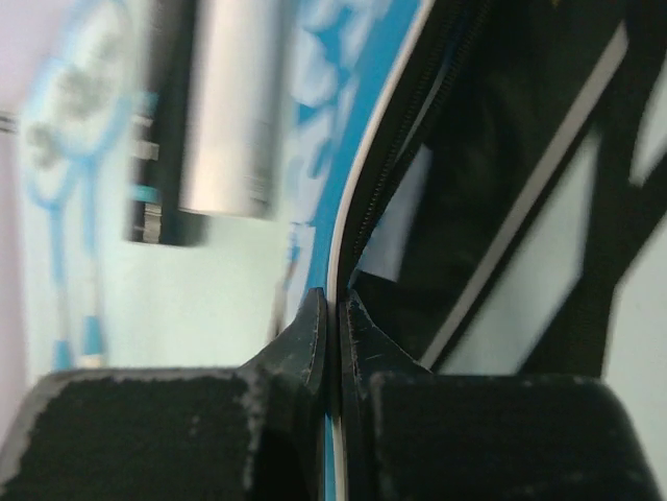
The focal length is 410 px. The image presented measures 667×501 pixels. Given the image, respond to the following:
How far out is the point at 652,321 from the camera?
195 millimetres

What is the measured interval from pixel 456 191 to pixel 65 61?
2.245ft

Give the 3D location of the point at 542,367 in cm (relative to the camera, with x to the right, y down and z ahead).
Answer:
(11.6, 6.7, 21.9)

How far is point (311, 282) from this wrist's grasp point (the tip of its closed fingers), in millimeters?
172

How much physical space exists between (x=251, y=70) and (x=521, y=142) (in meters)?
0.208

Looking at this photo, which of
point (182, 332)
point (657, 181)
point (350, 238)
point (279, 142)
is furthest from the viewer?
point (182, 332)

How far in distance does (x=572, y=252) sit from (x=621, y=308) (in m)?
0.037

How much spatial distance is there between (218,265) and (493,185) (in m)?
0.269

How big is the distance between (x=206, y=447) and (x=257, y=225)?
1.122ft

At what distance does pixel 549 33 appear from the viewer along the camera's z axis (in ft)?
0.699

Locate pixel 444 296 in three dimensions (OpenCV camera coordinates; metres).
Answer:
(0.067, 0.031, 0.243)

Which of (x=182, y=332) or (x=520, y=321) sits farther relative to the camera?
(x=182, y=332)

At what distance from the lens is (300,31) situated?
1.059 feet

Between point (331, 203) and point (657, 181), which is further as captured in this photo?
point (331, 203)

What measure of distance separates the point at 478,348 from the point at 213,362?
26.2 cm

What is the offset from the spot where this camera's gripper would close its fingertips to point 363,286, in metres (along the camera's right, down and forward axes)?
(0.020, 0.009, 0.112)

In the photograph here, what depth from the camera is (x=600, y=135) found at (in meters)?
0.203

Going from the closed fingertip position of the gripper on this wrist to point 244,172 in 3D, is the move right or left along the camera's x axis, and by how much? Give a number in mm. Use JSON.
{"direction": "left", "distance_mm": 68}

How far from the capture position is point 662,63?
0.621 ft

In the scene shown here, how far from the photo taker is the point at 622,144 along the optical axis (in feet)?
0.650

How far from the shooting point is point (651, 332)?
0.641 feet

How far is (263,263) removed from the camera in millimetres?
360

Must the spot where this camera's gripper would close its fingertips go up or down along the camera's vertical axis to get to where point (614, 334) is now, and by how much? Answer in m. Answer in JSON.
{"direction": "down", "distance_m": 0.029}

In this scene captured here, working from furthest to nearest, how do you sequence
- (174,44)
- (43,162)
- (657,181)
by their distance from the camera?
(43,162)
(174,44)
(657,181)

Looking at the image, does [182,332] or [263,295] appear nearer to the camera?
[263,295]

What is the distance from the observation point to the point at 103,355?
522mm

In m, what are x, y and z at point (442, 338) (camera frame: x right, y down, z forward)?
(0.067, 0.057, 0.246)
